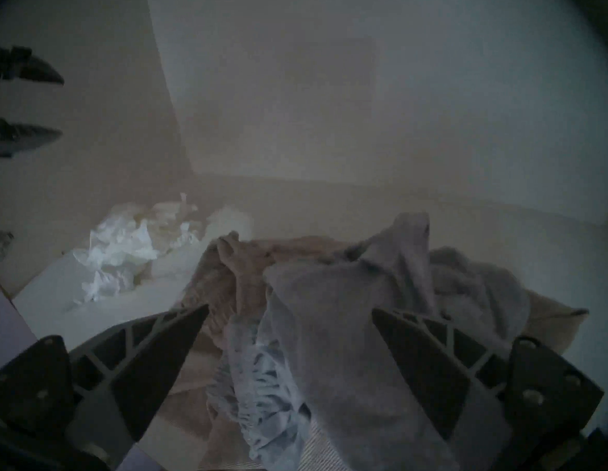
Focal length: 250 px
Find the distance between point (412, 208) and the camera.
It's about 42.7 centimetres away.
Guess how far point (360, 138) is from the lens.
Maybe 46.5 centimetres.
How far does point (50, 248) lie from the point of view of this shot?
Somewhere near 38.6 centimetres.
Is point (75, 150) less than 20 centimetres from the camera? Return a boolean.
false
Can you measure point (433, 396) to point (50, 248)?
Best guess: 60.5 centimetres.
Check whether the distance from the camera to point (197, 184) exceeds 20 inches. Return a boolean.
true
